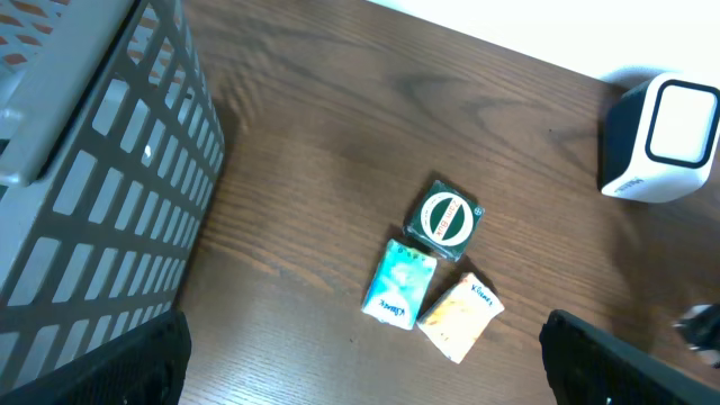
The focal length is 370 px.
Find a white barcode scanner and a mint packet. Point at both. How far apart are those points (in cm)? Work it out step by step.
White barcode scanner: at (660, 122), depth ~ 37.1 cm
Mint packet: at (406, 268), depth ~ 35.5 cm
Gap in the image plane ~ 30.1 cm
Depth gap = 37.1 - 35.5 = 1.6 cm
Distance = sqrt(gap in the image plane**2 + depth gap**2) = sqrt(30.1**2 + 1.6**2) = 30.1 cm
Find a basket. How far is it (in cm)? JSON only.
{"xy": [114, 140], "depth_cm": 16.5}
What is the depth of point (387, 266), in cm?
35.5
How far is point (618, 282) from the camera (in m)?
0.409
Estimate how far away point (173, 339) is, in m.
0.091
